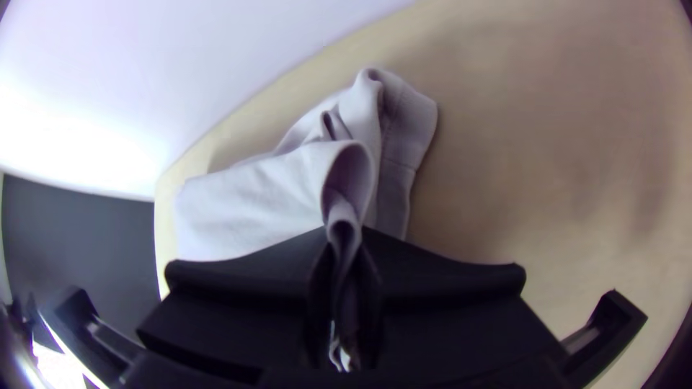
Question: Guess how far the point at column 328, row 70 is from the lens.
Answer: About 16.2 centimetres.

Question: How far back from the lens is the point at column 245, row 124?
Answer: About 22.5 centimetres.

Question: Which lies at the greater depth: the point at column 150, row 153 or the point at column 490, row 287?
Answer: The point at column 150, row 153.

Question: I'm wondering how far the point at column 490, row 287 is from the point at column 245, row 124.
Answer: About 23.4 centimetres.

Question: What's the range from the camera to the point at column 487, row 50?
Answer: About 9.6 centimetres.

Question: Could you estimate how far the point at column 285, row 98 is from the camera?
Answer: About 18.9 centimetres.

